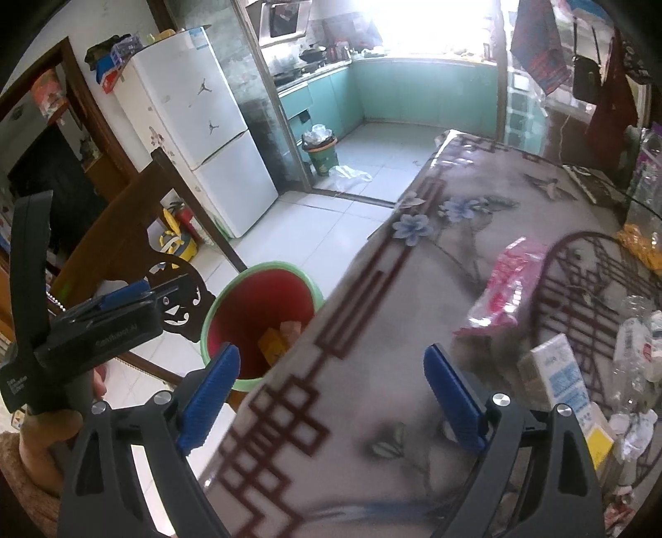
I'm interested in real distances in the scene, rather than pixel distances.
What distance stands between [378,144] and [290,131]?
37.89 inches

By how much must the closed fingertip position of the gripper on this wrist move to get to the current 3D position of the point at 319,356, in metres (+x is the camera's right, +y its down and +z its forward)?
(-0.015, 0.050, 0.145)

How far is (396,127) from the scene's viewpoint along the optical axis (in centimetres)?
220.3

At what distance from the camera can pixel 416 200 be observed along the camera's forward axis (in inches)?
15.17

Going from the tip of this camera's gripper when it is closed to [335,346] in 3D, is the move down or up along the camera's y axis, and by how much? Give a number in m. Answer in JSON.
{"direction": "down", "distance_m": 0.039}

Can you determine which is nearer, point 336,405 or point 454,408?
point 454,408

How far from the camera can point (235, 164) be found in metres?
1.408

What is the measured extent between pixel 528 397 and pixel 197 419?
28.5cm

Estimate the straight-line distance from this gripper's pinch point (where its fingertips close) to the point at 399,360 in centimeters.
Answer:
14.8

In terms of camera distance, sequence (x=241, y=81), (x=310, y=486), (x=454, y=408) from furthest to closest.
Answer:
(x=241, y=81)
(x=310, y=486)
(x=454, y=408)

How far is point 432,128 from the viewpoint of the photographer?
207.1 cm

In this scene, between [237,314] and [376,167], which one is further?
[376,167]

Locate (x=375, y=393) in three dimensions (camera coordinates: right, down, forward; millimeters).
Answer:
(44, 116, 236)

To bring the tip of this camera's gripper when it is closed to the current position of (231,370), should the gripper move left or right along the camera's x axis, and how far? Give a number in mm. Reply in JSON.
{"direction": "left", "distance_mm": 45}

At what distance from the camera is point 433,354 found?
0.334ft

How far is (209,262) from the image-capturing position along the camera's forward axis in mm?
1618

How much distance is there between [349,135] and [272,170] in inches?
39.01

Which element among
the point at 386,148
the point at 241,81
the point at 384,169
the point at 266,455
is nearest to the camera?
the point at 266,455

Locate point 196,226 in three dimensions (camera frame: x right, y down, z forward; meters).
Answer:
(-0.935, -0.363, 1.554)

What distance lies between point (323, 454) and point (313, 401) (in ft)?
0.195

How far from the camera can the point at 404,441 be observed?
0.200 meters

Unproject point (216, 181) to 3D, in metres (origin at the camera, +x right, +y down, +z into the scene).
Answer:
(-0.704, -0.594, 1.350)

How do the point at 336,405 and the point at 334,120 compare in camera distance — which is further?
the point at 334,120

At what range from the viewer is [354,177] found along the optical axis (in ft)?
5.692

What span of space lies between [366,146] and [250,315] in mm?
2038

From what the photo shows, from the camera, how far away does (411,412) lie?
0.216 metres

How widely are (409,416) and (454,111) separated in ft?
8.472
